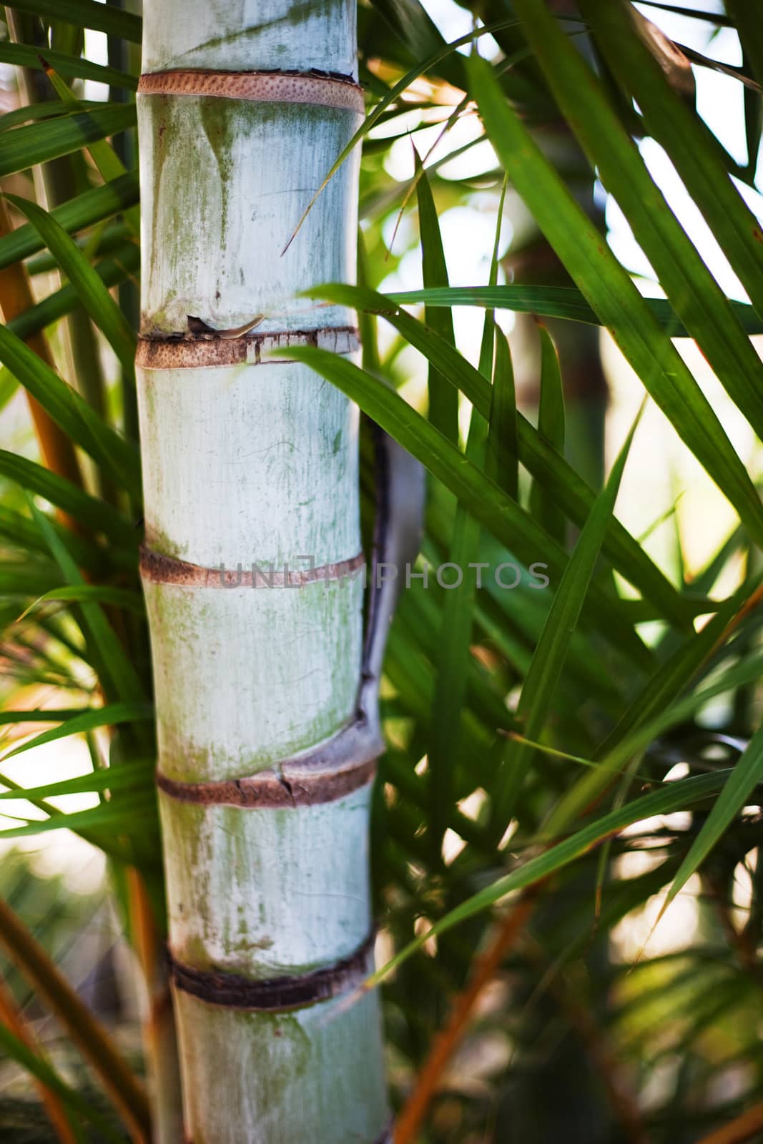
[request] What's the camera's distance to the brown node ring seen at (257, 87)?
Options: 355 millimeters | 246 millimeters
[reply] 355 millimeters
[request] What's the physical length of the brown node ring seen at (257, 87)?
Options: 107 millimeters | 70 millimeters
[reply] 70 millimeters
